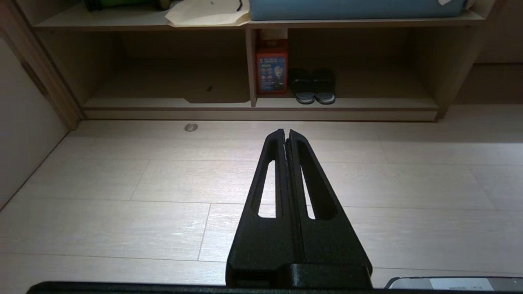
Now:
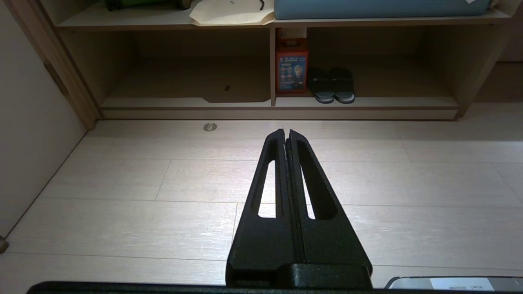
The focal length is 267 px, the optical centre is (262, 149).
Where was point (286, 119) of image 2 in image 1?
[267, 120]
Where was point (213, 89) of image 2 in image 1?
[195, 89]
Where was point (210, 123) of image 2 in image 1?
[191, 123]
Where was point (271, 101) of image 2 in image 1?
[251, 102]
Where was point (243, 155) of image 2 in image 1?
[221, 155]
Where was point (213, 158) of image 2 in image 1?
[191, 158]
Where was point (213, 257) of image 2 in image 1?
[182, 257]
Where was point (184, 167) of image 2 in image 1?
[162, 167]
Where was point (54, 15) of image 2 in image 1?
[32, 15]
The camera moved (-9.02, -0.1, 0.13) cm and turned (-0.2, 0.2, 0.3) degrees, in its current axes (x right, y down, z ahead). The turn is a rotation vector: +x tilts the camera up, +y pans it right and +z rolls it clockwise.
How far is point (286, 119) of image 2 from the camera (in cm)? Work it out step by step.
Same point in image 1: (267, 120)
Lens distortion: small
Without the rotation = (267, 120) rotated by (0.2, -0.2, -0.3) degrees = (266, 119)
Shift in x = 266 - 286 = -20 px
Pixels from centre = 266 - 262 = 4 px
Depth = (focal length × move right - pixels from centre × move ahead) / shift = (267 × (-9.02) - 4 × 0.13) / (-20) = (-2408.34 - 0.52) / (-20) = -2408.86 / (-20) = 120.4 cm
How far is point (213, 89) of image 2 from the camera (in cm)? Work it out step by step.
Same point in image 1: (195, 89)
Lens distortion: small
Without the rotation = (195, 89) rotated by (0.2, -0.2, -0.3) degrees = (194, 88)
Shift in x = 194 - 213 = -19 px
Pixels from centre = 194 - 262 = -68 px
Depth = (focal length × move right - pixels from centre × move ahead) / shift = (267 × (-9.02) - (-68) × 0.13) / (-19) = (-2408.34 - (-8.84)) / (-19) = -2399.5 / (-19) = 126.3 cm
